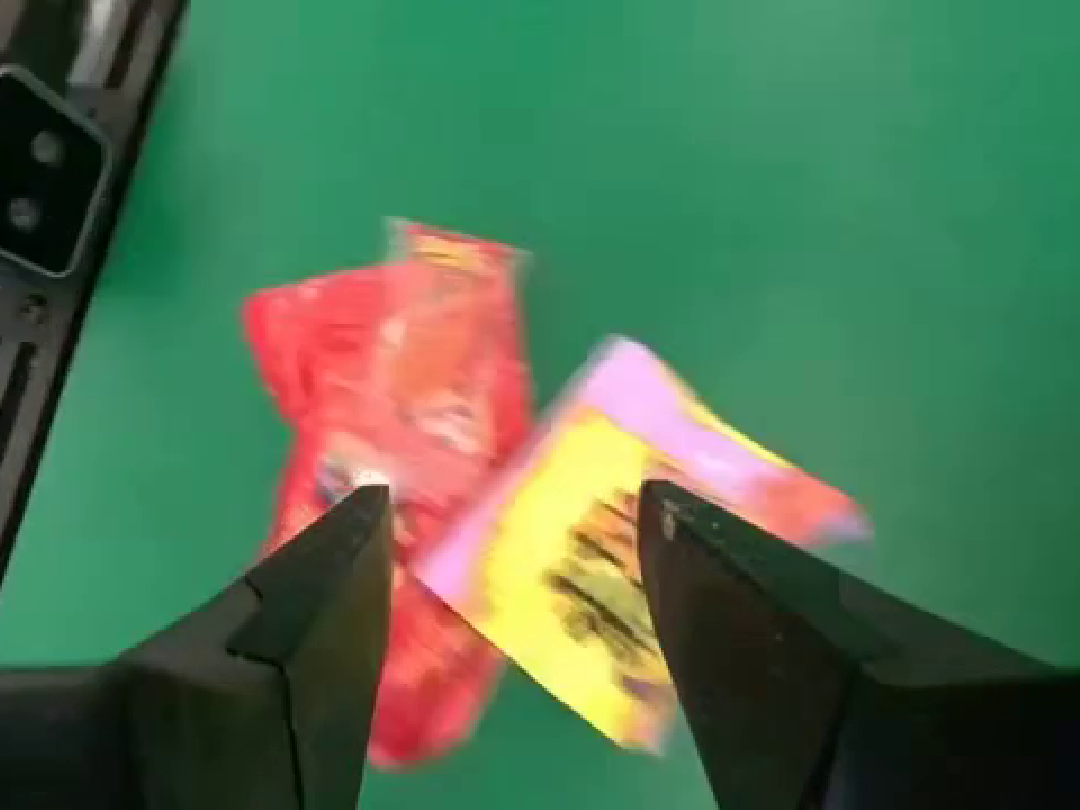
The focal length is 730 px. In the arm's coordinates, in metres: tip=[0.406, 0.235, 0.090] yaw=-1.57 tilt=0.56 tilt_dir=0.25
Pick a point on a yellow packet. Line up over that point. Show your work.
Yellow packet: pixel (561, 552)
Spot straight below the gripper: (531, 531)
Offset right in the picture ≈ 0.007 m
Offset up in the picture ≈ -0.006 m
Picture right, in the arm's axes = (cos(yaw), sin(yaw)) = (cos(-1.57), sin(-1.57)) = (0.001, -1.000)
Picture up, in the arm's axes = (-sin(yaw), cos(yaw)) = (1.000, 0.001)
Move = offset right × picture right + offset up × picture up = 0.007 × (0.001, -1.000) + (-0.006) × (1.000, 0.001) = (-0.006, -0.007) m
Goal = tip + move = (0.406, 0.235) + (-0.006, -0.007) = (0.400, 0.228) m
Length of the move = √((-0.006)² + (-0.007)²) = 0.009 m
Lined up before moving (within 0.02 m)? 0.009 < 0.02, so yes
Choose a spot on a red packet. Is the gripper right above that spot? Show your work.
Red packet: pixel (397, 428)
Spot straight below the gripper: (531, 531)
Offset right in the picture ≈ -0.033 m
Offset up in the picture ≈ 0.025 m
Picture right, in the arm's axes = (cos(yaw), sin(yaw)) = (cos(-1.57), sin(-1.57)) = (0.001, -1.000)
Picture up, in the arm's axes = (-sin(yaw), cos(yaw)) = (1.000, 0.001)
Move = offset right × picture right + offset up × picture up = -0.033 × (0.001, -1.000) + 0.025 × (1.000, 0.001) = (0.025, 0.033) m
Goal = tip + move = (0.406, 0.235) + (0.025, 0.033) = (0.431, 0.268) m
Length of the move = √(0.025² + 0.033²) = 0.041 m
Lined up (within 0.02 m)? 0.041 ≥ 0.02, so no
